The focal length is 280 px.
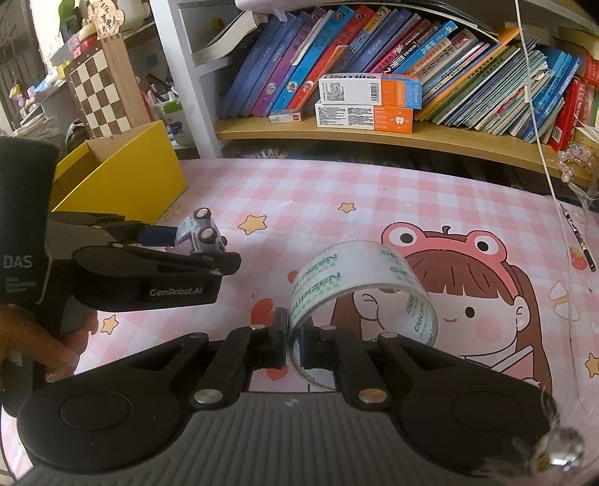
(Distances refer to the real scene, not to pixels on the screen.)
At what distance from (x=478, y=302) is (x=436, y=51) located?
349mm

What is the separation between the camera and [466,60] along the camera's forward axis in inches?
10.92

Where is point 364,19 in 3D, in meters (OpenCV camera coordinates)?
(0.110, -0.339, 0.296)

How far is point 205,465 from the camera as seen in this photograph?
3.6 centimetres

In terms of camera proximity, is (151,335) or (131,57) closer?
(151,335)

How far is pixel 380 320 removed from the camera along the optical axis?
0.691 feet

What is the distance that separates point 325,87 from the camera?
1.136 ft

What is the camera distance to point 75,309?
0.400 feet

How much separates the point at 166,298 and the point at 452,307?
0.215 metres

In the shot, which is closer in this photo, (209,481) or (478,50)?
(209,481)

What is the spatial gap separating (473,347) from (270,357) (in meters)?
0.177

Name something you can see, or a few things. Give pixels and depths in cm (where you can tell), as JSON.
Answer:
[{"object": "hanging cord", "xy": [535, 123]}, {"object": "clear tape roll", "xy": [359, 288]}, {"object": "chessboard", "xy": [100, 93], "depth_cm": 32.5}, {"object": "yellow open box", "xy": [124, 179], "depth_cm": 29.8}]

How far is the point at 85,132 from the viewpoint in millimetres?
424

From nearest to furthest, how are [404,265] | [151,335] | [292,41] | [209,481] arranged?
[209,481] → [404,265] → [151,335] → [292,41]

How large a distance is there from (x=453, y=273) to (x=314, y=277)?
6.79 inches

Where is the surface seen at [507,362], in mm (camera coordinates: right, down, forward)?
(171, 90, 156)

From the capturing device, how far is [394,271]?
114mm

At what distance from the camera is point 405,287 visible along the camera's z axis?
0.105 metres
